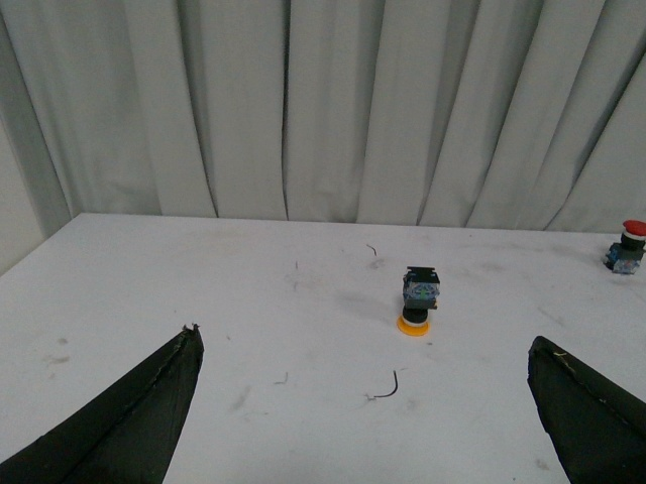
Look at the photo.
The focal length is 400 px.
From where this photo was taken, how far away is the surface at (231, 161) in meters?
0.636 metres
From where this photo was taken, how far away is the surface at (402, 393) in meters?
0.401 metres
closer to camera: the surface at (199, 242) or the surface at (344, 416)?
The surface at (344, 416)
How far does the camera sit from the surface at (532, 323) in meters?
0.501 metres
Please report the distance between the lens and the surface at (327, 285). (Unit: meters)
0.552 metres
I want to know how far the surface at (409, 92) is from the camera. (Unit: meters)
0.562 metres
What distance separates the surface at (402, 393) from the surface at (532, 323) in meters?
0.215 metres
